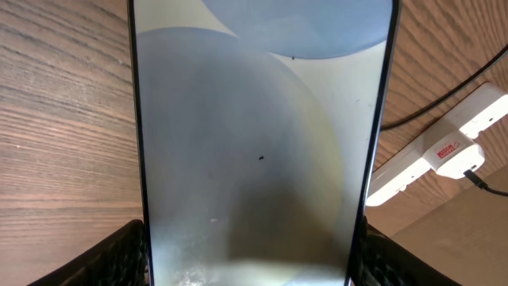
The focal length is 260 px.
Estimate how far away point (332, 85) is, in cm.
7.4
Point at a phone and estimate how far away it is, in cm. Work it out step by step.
Location: (259, 71)
Edge pixels: (138, 143), (375, 143)
Apparent size = 375 - 138 = 237 px
True size ≈ 7.4 cm
Distance from the camera = focal length × true size / apparent size = 260 × 7.4 / 237 = 8.1 cm
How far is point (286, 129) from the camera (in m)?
0.078
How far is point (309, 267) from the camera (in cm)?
9.1
